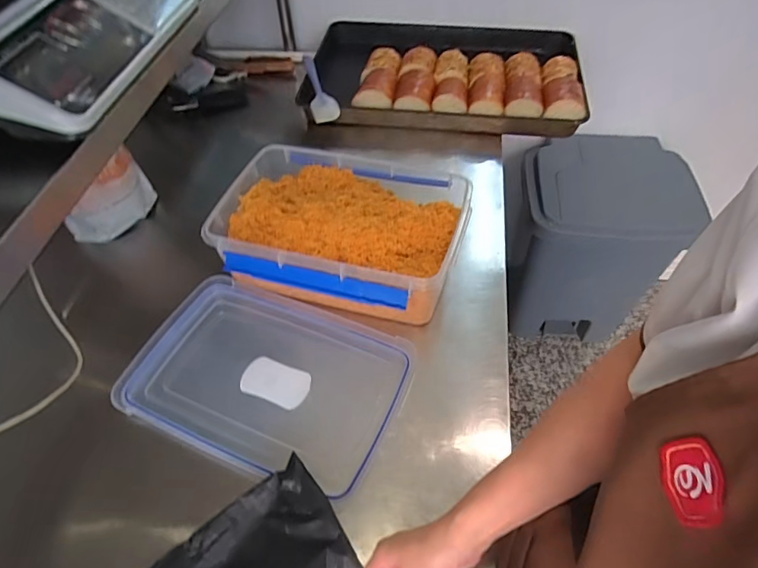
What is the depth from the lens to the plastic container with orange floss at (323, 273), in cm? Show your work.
Edges: (216, 205), (455, 257)
True size across the line of sight ≈ 38.4 cm
Size in the image = √((455 − 216)² + (257 − 205)²) = 245 px
Focal length ≈ 460 px
Distance from the camera = focal length × true size ÷ size in the image = 460 × 38.4 ÷ 245 = 72.1 cm
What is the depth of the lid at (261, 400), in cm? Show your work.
Edges: (147, 342), (381, 436)
True size across the line of sight ≈ 35.1 cm
Size in the image = √((381 − 147)² + (436 − 342)²) = 252 px
Distance from the camera = focal length × true size ÷ size in the image = 460 × 35.1 ÷ 252 = 64.1 cm
